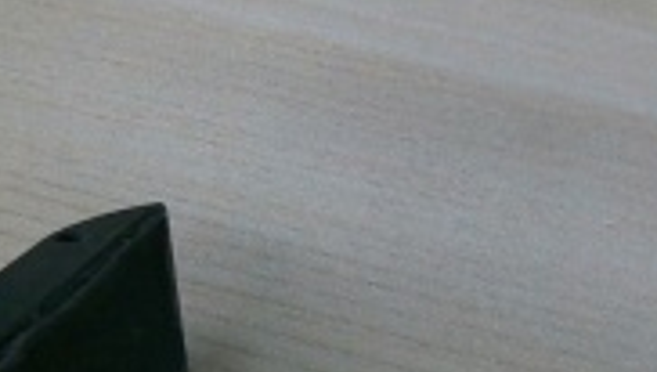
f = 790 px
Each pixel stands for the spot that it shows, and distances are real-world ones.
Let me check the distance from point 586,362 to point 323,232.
3.9 cm

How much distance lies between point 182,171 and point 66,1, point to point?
3.9 cm

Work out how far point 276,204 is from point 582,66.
4.9 cm

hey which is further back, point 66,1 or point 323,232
Point 66,1

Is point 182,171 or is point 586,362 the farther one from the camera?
Point 182,171

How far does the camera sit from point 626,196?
10.3 cm

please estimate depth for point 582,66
11.3 cm

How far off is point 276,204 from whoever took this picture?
11.2 cm

